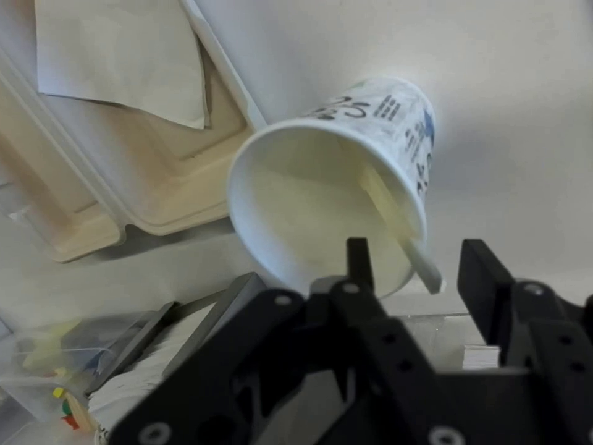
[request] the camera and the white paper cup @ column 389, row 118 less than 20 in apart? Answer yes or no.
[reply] Yes
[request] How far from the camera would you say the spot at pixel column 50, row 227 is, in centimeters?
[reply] Looks like 45.4 cm.
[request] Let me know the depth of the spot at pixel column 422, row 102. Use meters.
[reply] Somewhere near 0.241 m.
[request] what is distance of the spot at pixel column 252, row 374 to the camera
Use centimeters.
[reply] Somewhere near 9.8 cm.
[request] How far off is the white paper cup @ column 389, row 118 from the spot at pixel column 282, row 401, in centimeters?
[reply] I'd say 12.7 cm.
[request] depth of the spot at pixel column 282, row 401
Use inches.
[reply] 4.7 in.
